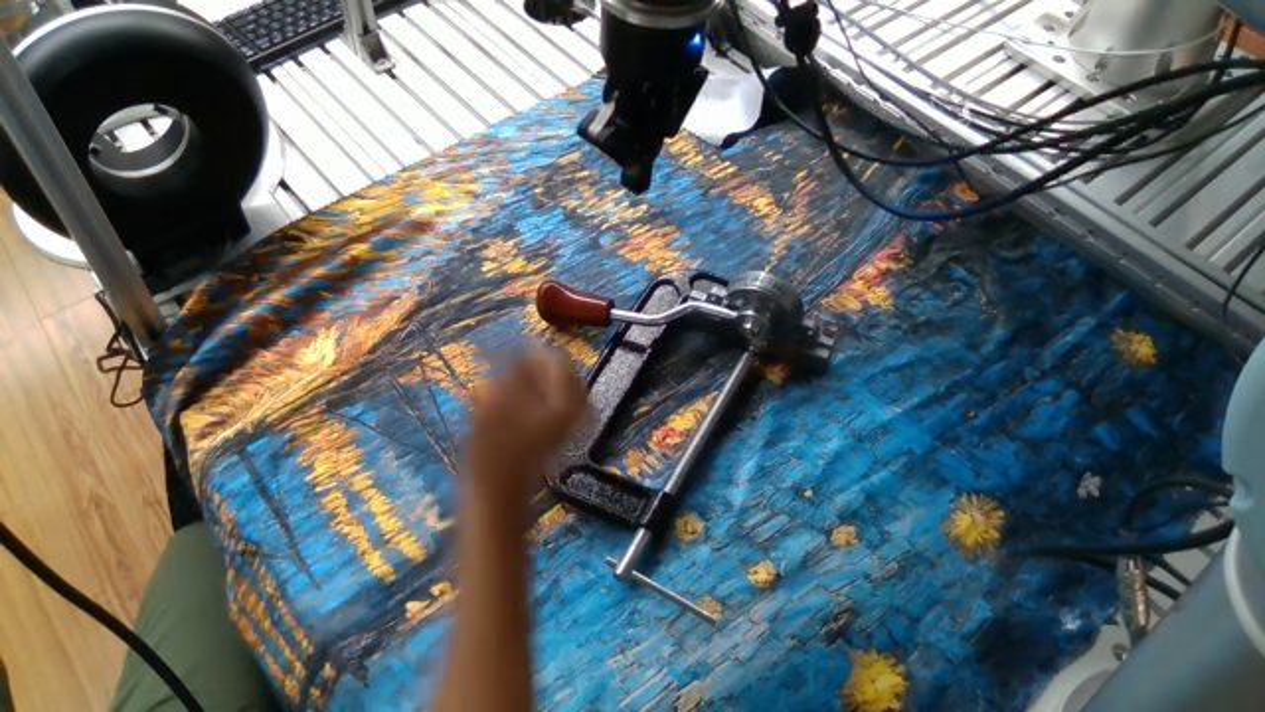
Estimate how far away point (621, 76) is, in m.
0.642
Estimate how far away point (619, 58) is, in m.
0.633
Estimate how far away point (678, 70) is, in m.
0.638
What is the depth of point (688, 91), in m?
0.718
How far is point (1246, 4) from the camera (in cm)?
36.0
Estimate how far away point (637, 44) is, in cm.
61.9
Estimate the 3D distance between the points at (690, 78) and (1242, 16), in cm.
40.8
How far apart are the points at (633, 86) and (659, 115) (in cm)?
6.3
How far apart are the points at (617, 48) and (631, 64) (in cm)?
1.4
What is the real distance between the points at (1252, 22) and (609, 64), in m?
0.389
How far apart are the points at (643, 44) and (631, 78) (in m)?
0.033
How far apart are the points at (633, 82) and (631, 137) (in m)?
0.056
